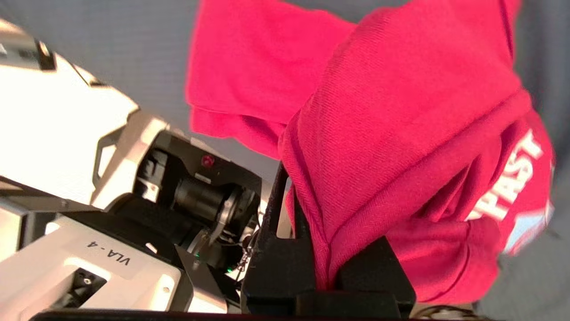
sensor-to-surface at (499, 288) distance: 29cm
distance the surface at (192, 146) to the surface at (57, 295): 39cm
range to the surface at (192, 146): 68cm
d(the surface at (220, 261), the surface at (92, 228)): 41cm
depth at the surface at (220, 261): 77cm
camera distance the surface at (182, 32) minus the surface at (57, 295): -11cm
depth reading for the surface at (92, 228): 42cm
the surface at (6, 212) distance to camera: 39cm
